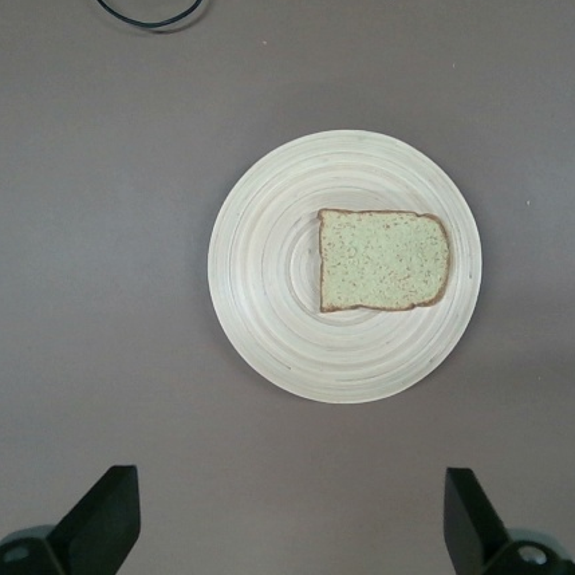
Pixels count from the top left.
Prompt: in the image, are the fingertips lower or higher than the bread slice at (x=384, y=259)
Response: lower

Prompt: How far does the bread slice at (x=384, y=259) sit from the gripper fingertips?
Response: 435 mm

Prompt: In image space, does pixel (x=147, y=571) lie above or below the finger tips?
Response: below

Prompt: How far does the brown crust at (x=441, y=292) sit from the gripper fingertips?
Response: 436 mm

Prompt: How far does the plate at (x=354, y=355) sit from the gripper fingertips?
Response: 438 mm

